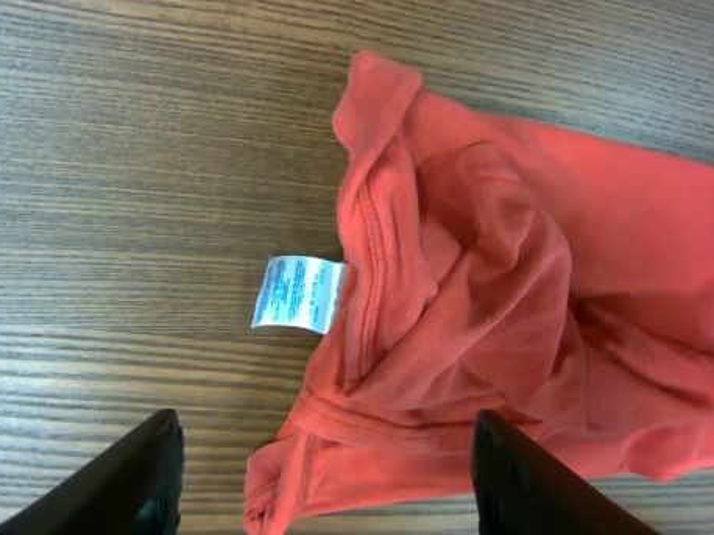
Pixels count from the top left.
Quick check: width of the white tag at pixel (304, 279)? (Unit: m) about 0.033 m
